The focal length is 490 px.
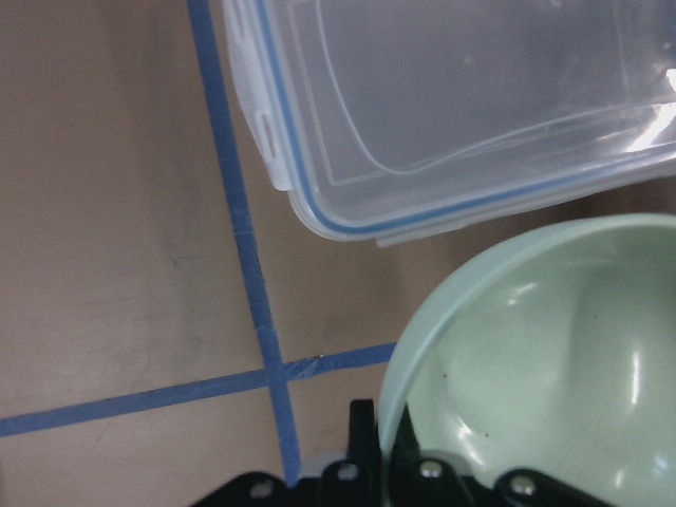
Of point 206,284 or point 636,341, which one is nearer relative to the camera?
point 636,341

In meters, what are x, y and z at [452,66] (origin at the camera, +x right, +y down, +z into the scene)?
(0.056, -0.094, 0.245)

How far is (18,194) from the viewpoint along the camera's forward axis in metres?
0.239

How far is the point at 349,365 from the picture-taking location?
267 mm

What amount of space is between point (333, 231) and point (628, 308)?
0.110m

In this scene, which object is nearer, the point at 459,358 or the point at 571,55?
the point at 459,358

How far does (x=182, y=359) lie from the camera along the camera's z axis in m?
0.258

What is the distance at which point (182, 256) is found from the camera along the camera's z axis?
25.1 cm

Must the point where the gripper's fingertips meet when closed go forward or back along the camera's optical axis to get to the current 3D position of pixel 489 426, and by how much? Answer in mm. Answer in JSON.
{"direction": "forward", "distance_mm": 32}

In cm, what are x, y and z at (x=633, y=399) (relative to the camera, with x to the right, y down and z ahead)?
(11.1, 5.6, 18.6)

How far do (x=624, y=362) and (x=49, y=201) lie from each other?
265 mm

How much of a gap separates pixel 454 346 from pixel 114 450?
7.69 inches

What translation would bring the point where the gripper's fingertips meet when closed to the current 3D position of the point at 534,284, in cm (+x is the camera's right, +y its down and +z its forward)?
(5.7, -4.7, 1.4)

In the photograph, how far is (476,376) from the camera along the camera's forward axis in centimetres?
18.6

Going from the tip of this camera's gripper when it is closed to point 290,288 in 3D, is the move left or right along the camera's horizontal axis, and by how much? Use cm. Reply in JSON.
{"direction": "left", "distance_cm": 3.8}

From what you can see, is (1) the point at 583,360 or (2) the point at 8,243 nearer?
(1) the point at 583,360

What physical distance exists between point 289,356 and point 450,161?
13.3 centimetres

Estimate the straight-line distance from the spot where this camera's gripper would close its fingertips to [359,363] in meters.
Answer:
0.107

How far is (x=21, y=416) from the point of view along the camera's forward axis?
10.04 inches

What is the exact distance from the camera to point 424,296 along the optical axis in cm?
26.5

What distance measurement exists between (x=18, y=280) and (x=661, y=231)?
0.913 feet

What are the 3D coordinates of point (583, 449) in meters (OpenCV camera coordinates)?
(0.095, 0.077, 0.192)

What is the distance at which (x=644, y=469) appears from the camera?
0.600ft

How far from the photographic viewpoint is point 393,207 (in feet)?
0.591

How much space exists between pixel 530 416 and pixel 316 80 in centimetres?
17.8

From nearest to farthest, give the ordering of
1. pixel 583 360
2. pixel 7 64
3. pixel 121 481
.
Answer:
pixel 583 360 < pixel 7 64 < pixel 121 481

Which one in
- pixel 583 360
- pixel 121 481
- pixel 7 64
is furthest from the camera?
pixel 121 481
